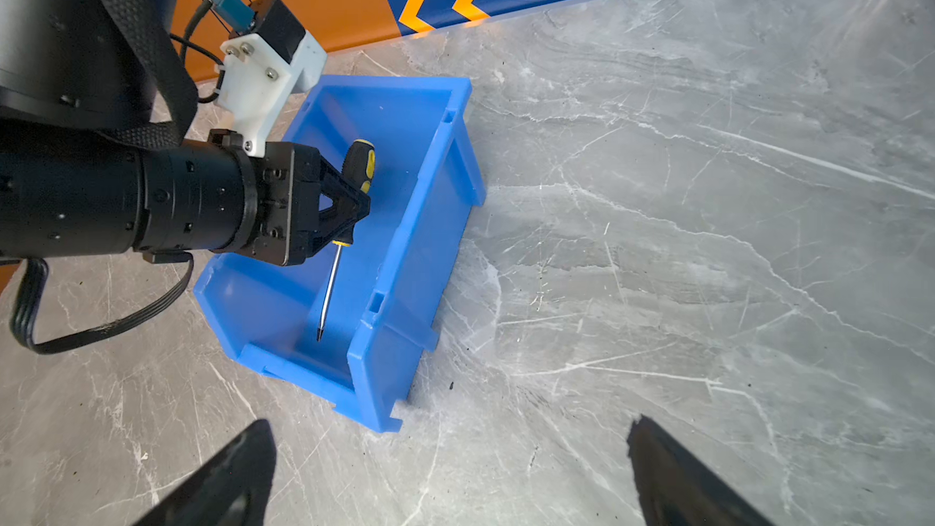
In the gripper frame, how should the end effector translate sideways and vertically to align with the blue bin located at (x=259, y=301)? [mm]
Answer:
left: 159 mm; down: 97 mm
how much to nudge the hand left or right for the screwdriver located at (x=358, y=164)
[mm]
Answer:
left: 74 mm
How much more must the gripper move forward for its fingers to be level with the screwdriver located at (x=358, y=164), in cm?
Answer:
23.0 cm
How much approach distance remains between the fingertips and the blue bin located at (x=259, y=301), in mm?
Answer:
185 mm
